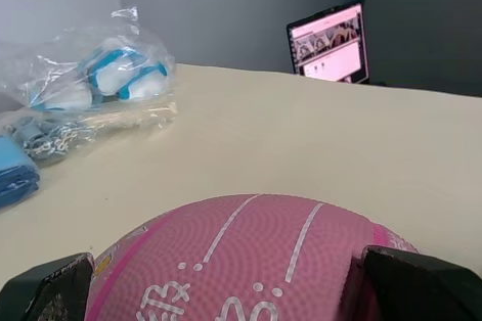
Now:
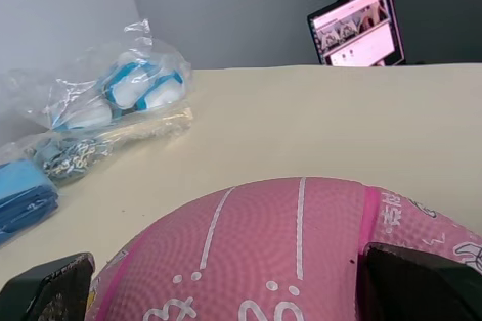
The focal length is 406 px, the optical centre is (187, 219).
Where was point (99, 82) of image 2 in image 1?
[82, 65]
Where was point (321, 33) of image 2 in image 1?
[297, 43]
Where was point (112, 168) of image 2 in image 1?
[94, 154]
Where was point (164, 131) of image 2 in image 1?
[148, 122]
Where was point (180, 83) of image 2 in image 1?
[165, 76]
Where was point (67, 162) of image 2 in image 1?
[48, 143]
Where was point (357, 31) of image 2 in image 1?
[329, 45]
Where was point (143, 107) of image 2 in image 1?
[126, 96]
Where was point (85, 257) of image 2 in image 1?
on the gripper
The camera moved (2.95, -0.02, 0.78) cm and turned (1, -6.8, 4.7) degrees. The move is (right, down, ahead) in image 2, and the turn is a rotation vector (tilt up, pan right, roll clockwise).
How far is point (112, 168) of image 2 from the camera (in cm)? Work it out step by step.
Same point in image 1: (94, 154)
Lens distortion: small
With the camera's turn undone = (94, 154) rotated by (-1, 6.8, -4.7) degrees = (139, 168)
Shift in x = 139 − 112 = 27 px
Pixels from centre = 139 − 187 = -48 px
Depth = (focal length × move right − pixels from centre × move ahead) / shift = (406 × 2.95 − (-48) × 0.78) / 27 = (1197.7 − (-37.44)) / 27 = 1235.14 / 27 = 45.7 cm
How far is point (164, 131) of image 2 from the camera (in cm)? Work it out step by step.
Same point in image 1: (148, 122)
Lens distortion: small
With the camera's turn undone = (148, 122) rotated by (-1, 6.8, -4.7) degrees = (189, 131)
Shift in x = 189 − 164 = 25 px
Pixels from centre = 189 − 187 = 2 px
Depth = (focal length × move right − pixels from centre × move ahead) / shift = (406 × 2.95 − 2 × 0.78) / 25 = (1197.7 − 1.56) / 25 = 1196.14 / 25 = 47.8 cm
